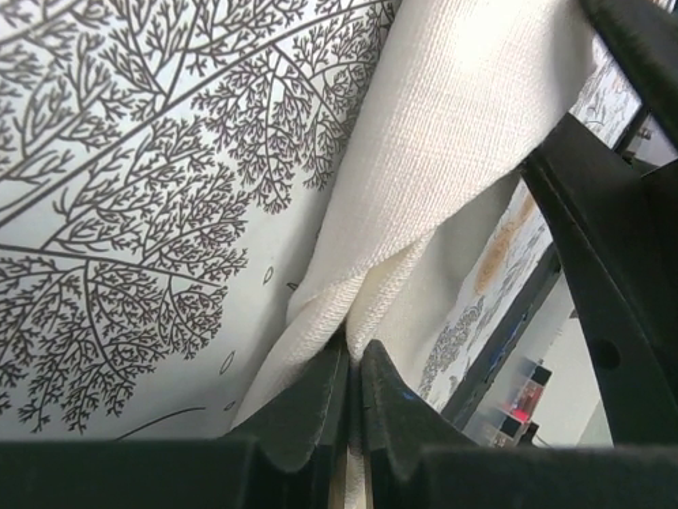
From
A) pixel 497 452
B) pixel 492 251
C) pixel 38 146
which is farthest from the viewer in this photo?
pixel 492 251

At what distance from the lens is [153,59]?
0.238 ft

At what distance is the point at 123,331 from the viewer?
0.290ft

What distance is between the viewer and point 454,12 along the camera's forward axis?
105mm

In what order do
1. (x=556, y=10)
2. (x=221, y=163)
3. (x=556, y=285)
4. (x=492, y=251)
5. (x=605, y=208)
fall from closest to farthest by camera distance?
(x=221, y=163)
(x=556, y=10)
(x=605, y=208)
(x=492, y=251)
(x=556, y=285)

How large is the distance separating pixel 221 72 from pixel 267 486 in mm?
65

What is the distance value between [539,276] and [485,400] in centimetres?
13.9

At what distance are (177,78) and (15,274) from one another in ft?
0.111

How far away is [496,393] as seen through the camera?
1.822ft

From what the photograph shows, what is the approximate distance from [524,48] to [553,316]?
0.660 meters

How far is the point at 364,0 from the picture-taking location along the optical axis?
10.3 centimetres

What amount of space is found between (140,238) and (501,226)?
0.682ft

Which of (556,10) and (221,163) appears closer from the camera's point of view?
(221,163)

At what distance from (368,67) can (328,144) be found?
18mm

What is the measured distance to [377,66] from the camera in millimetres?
112

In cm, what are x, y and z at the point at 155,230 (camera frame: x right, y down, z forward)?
(-2.9, -0.4, 8.5)

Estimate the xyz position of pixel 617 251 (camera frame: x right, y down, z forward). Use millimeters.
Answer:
(68, -1, 128)

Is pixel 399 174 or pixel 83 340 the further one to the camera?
pixel 399 174

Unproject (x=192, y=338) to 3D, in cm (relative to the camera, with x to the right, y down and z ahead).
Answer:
(-2.8, 1.6, 10.4)

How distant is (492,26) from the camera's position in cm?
10.7

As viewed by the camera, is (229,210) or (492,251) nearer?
(229,210)

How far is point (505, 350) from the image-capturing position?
45.4 centimetres

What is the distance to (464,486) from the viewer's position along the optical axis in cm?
3.1
